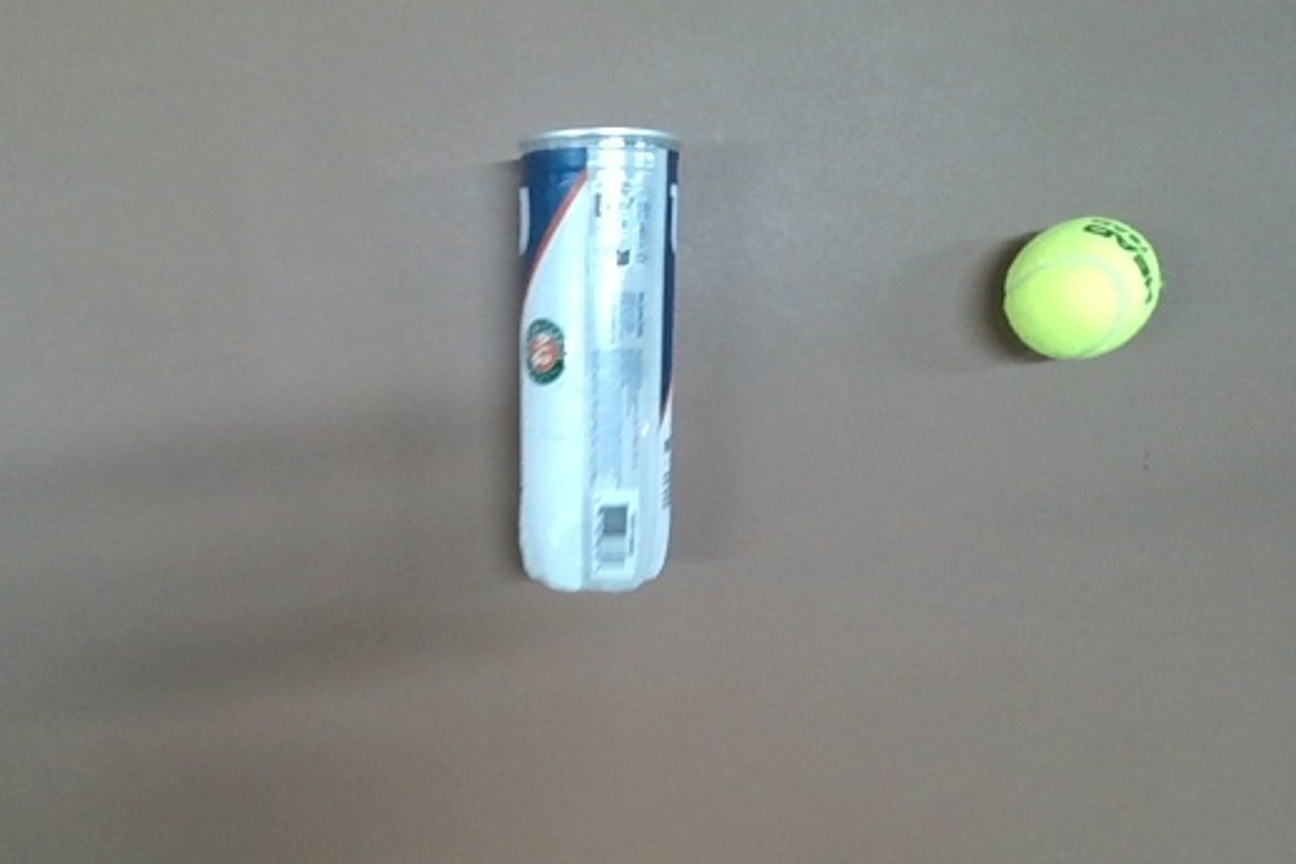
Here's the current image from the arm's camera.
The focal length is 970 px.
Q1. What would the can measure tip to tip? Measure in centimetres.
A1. 20.8

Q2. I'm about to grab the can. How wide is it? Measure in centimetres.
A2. 7.0

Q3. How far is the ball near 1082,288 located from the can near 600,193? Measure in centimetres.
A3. 22.9

